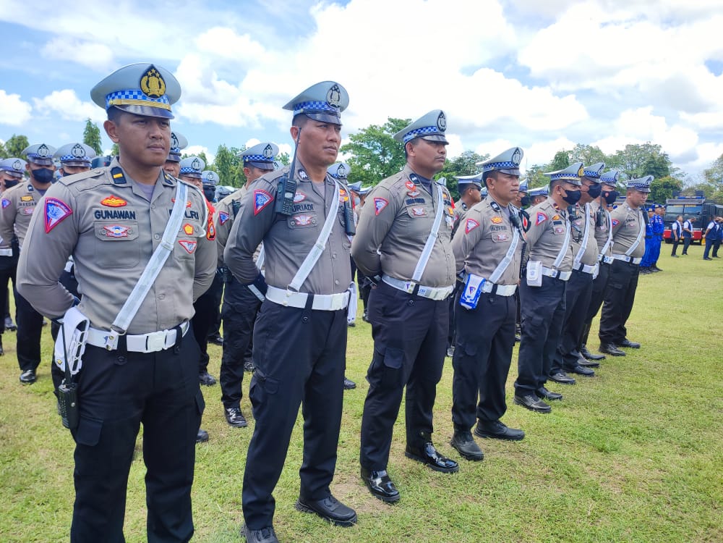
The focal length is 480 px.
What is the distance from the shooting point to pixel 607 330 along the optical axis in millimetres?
7996

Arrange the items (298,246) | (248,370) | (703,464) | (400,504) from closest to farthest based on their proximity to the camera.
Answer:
(298,246) → (400,504) → (703,464) → (248,370)

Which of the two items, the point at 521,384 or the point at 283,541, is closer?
the point at 283,541

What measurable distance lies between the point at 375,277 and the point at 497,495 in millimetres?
1896

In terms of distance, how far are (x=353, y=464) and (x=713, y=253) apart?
83.0 feet

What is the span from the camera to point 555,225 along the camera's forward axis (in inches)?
222

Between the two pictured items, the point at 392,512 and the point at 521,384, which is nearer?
the point at 392,512

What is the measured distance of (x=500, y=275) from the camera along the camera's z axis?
4285 millimetres

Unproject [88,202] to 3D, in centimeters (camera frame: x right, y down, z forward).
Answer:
(-125, -32, 219)

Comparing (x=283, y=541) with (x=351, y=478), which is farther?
(x=351, y=478)

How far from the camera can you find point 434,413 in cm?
518

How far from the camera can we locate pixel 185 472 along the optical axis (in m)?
2.49

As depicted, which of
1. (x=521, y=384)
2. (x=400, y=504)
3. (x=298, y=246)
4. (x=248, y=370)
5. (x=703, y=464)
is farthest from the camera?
(x=248, y=370)

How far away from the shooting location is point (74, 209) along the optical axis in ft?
7.11

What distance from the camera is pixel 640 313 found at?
34.2 feet

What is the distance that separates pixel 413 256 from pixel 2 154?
133ft

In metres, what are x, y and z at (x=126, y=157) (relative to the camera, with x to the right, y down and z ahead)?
(-1.14, -0.55, 2.33)

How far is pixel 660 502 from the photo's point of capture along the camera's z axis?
363 cm

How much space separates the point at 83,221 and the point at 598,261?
646 centimetres

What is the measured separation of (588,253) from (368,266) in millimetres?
3924

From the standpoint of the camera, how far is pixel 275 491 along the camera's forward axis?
140 inches

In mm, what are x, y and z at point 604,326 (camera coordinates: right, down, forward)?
(4081, 928, 8047)

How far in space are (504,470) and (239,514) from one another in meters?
2.16
